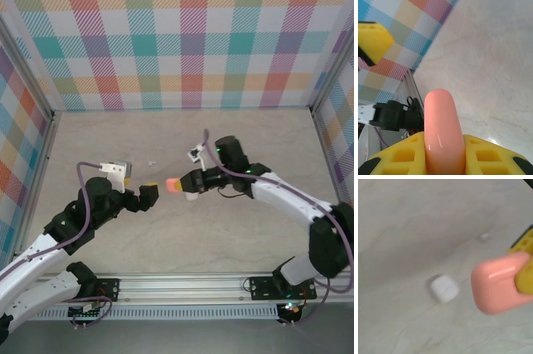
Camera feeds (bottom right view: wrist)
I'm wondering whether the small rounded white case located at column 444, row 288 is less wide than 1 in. no
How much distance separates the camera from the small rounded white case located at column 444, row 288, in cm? around 37.4 cm
